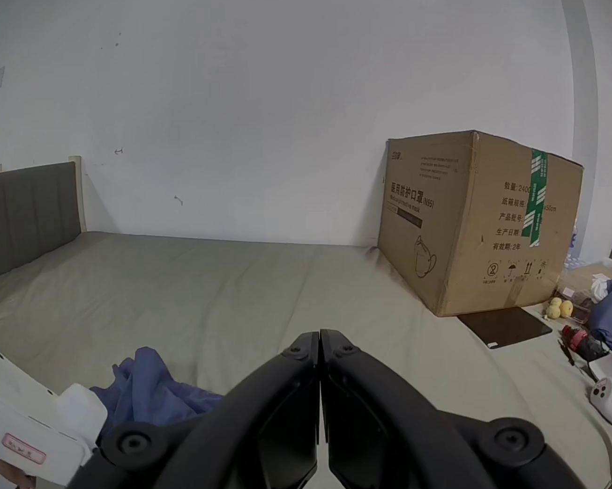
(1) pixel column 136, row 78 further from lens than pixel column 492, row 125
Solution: nope
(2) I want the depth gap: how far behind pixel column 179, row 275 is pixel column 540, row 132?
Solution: by 27.5 cm
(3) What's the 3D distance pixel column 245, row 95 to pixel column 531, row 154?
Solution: 106.3 cm
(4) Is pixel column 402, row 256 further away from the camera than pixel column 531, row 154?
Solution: yep
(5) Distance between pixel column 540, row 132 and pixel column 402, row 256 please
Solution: My estimate is 125.4 cm.
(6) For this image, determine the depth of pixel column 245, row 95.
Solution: Somewhere near 98.5 cm.
